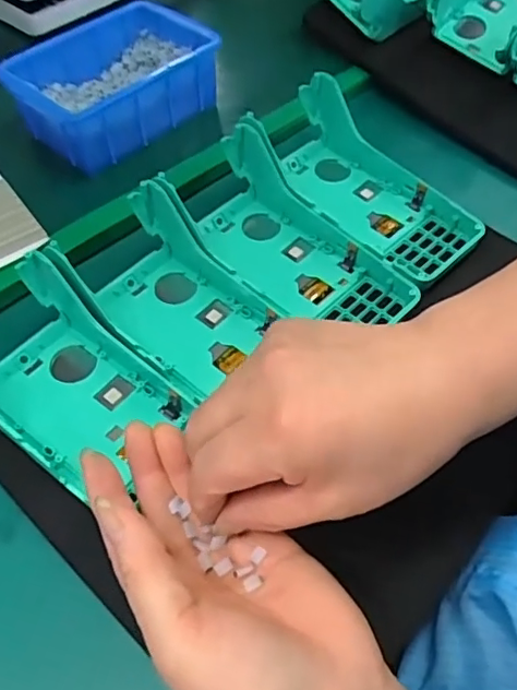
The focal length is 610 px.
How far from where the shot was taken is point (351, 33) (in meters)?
0.53

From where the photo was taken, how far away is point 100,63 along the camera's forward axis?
0.51m

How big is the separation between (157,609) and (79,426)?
0.15 m

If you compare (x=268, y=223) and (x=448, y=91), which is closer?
(x=268, y=223)

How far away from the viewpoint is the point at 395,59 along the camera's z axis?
522mm

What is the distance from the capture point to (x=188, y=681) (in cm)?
19.9

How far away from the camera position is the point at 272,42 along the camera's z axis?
1.904ft

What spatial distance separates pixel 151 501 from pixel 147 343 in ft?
0.40

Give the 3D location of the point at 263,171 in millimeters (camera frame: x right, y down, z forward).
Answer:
(3, -118, 423)

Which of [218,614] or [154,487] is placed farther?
[154,487]

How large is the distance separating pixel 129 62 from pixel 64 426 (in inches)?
12.94

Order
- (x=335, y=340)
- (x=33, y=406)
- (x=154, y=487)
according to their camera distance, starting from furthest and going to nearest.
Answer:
(x=33, y=406) > (x=154, y=487) > (x=335, y=340)

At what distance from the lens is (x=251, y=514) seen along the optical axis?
0.24 metres

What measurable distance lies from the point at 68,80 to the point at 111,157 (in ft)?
0.28

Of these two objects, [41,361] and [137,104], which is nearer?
[41,361]

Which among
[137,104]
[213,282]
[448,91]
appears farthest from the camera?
[448,91]

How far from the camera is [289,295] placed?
0.39m

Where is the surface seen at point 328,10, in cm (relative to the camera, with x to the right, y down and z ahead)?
(6.2, -29.2, 54.2)

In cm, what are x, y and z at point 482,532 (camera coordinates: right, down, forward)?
(12.6, 10.5, 33.7)

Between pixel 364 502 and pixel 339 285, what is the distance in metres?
0.19

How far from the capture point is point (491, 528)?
13.24 inches

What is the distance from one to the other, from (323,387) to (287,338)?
2.8 centimetres

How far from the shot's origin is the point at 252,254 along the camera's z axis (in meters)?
0.41
